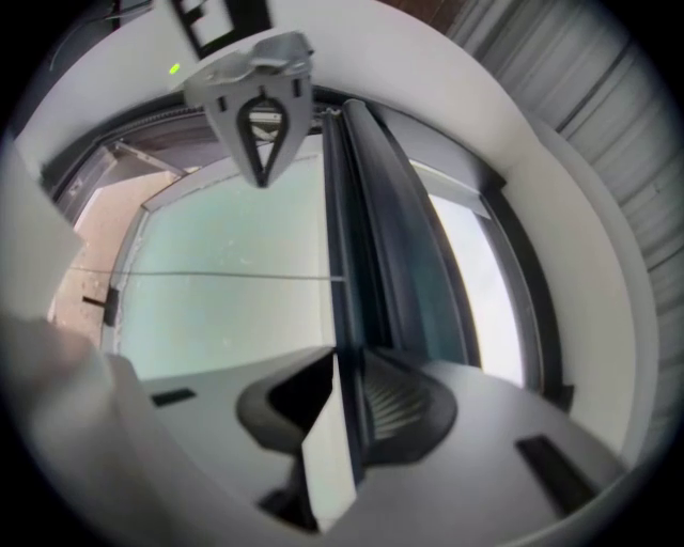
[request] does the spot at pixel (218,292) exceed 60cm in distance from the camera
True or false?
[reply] False.
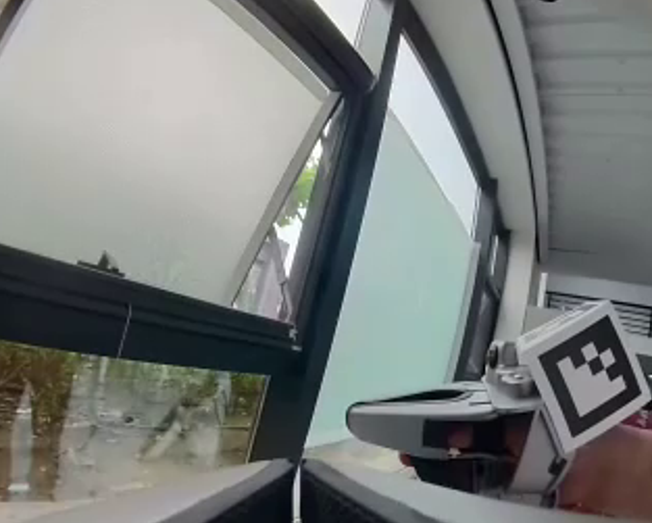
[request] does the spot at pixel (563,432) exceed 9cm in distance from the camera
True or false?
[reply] True.
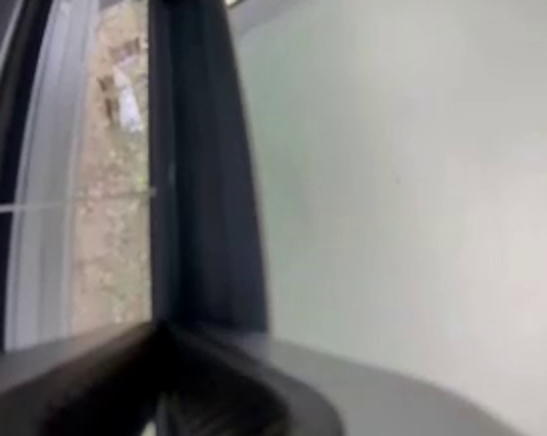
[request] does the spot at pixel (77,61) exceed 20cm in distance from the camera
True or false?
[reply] True.
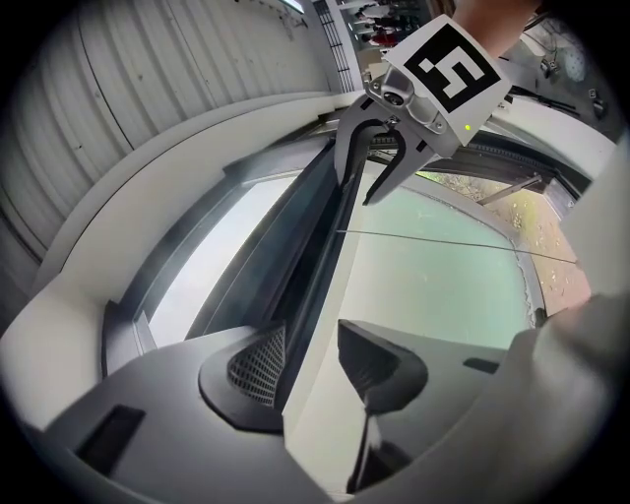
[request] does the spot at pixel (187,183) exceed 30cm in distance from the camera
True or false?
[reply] True.
